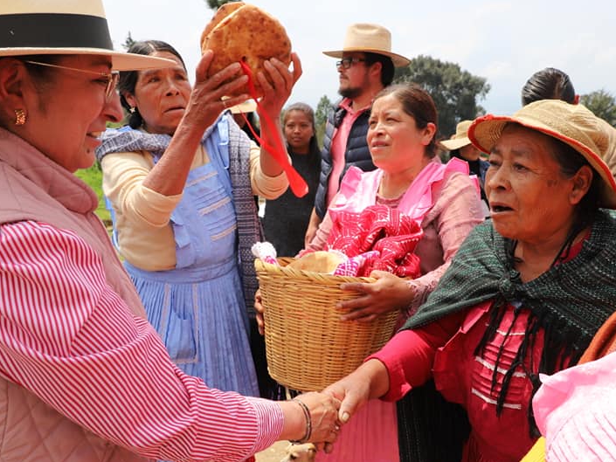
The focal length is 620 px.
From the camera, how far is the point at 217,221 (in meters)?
3.00

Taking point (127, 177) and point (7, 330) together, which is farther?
point (127, 177)

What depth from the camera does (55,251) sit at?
135 centimetres

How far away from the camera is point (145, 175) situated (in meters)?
2.88

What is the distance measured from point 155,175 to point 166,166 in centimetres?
7

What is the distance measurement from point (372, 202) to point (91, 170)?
18.0m

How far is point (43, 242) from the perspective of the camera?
1.33 meters

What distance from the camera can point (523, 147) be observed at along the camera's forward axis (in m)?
2.14

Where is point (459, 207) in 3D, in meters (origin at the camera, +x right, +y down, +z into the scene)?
(0.68, -0.11, 2.77)

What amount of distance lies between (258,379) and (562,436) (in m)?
1.86

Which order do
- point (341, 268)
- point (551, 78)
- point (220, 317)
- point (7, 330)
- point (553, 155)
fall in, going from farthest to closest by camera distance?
1. point (551, 78)
2. point (220, 317)
3. point (341, 268)
4. point (553, 155)
5. point (7, 330)

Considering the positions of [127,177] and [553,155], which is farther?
[127,177]

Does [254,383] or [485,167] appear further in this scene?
[485,167]

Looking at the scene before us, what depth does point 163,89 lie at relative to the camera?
9.94ft

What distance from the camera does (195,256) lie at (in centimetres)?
294

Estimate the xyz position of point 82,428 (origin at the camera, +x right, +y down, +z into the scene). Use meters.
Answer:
(-0.53, 0.46, 1.49)

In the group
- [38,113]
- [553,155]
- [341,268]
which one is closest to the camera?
[38,113]

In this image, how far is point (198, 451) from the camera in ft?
5.15

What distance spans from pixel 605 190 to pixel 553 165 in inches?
9.1

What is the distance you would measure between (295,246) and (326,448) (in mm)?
4059

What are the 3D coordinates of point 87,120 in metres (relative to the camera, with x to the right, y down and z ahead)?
(-0.56, -0.28, 1.61)

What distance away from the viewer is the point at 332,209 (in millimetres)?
3180

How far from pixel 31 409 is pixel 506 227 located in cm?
158
